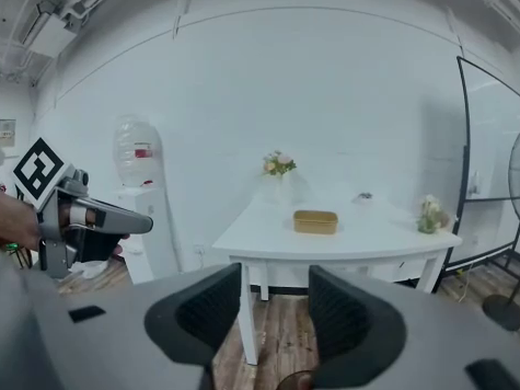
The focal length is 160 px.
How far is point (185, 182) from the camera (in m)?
1.084
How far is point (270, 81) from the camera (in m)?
0.951
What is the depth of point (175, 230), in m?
1.142
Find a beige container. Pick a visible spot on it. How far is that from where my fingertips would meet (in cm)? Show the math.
Where the fingertips would meet: pixel (266, 260), depth ≈ 10.7 cm
Beige container: pixel (321, 222), depth ≈ 55.4 cm
Forward = object depth − fingertip depth = 55.4 − 10.7 = 44.7 cm
Right of the fingertips ≈ 16.1 cm
Down from the fingertips ≈ 8.8 cm
Distance = √(forward² + right² + down²) = √(44.7² + 16.1² + 8.8²) = 48.3 cm
